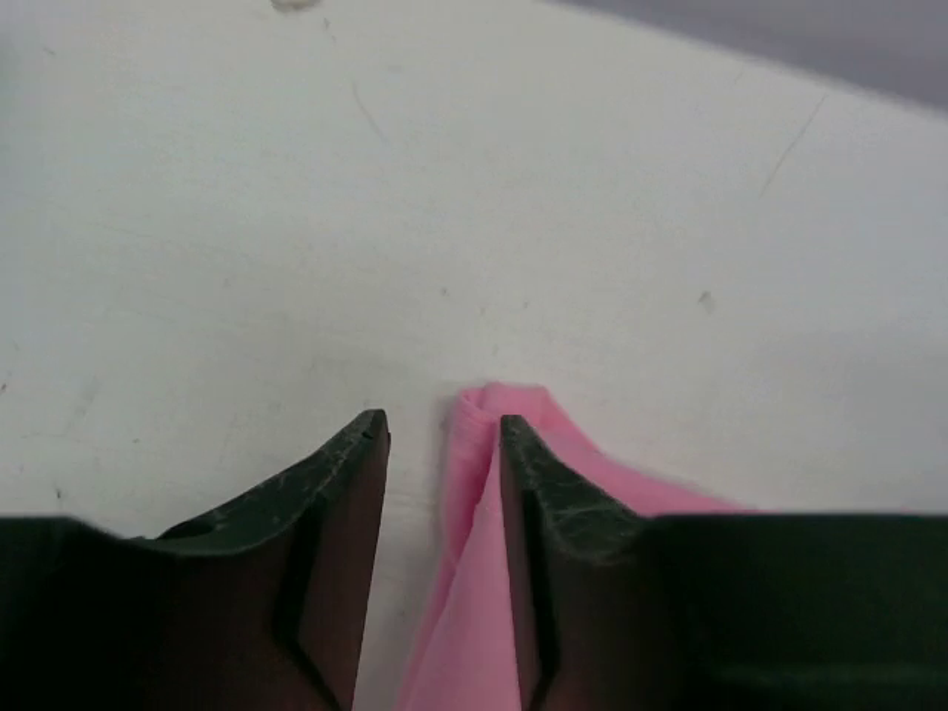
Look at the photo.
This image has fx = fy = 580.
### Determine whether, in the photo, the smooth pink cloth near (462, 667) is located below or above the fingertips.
below

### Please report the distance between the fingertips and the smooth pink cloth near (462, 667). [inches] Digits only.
3.7

